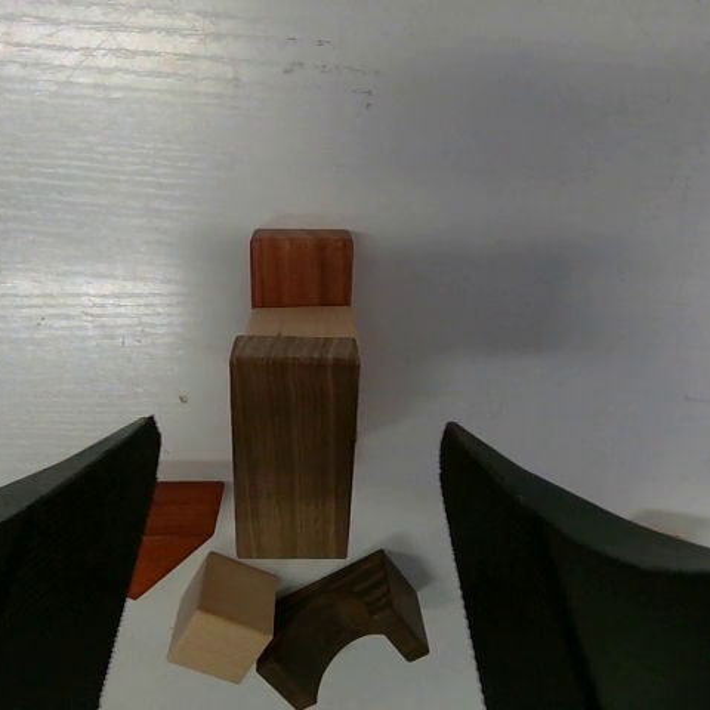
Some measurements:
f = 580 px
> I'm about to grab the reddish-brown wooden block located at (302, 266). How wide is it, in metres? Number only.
0.030
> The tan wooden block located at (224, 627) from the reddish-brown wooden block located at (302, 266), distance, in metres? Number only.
0.131
